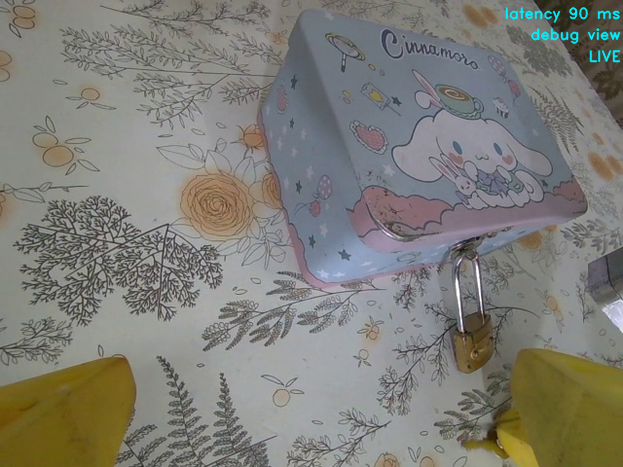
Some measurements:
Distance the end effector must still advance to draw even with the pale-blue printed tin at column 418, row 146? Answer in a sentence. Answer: Moving straight along its axis, the tool tip reaches the level of the pale-blue printed tin at column 418, row 146 after 11.2 centimeters.
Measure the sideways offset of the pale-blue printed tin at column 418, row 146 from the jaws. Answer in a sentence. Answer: The horizontal offset in the image from the tool tip to the pale-blue printed tin at column 418, row 146 is 4.8 centimeters to the right.
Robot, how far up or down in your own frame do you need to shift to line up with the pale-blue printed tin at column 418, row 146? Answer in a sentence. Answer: In the eye-in-hand camera, the up/down gap between the gripper's aim and the pale-blue printed tin at column 418, row 146 is 3.0 centimeters up.
